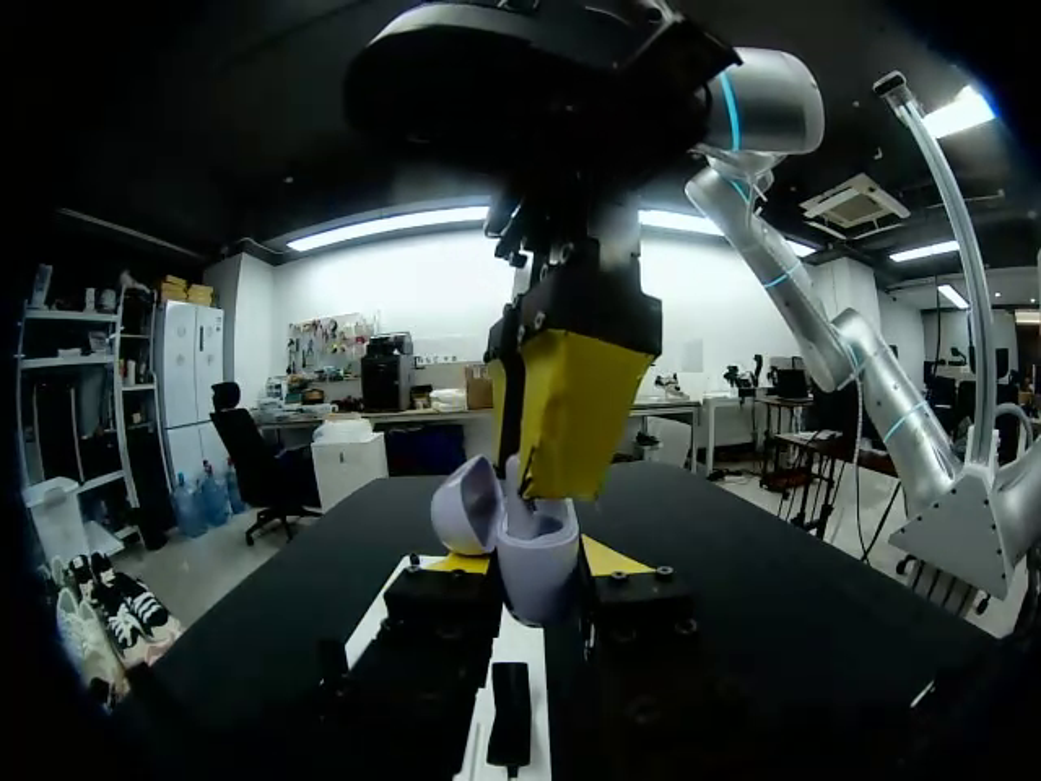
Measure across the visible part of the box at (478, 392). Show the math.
True span ≈ 32.7 cm
Edges: (477, 364), (480, 408)
Span in pixels = √((480 − 477)² + (408 − 364)²) = 44 px
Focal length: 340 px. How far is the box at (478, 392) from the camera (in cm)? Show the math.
Distance from the camera = focal length × true span / span in pixels = 340 × 32.7 / 44 = 252.7 cm
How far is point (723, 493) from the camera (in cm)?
52.3
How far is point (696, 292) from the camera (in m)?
3.17
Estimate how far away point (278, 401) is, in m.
2.56
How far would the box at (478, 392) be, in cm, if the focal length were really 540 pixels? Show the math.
Distance from the camera = focal length × true span / span in pixels = 540 × 32.7 / 44 = 401.3 cm
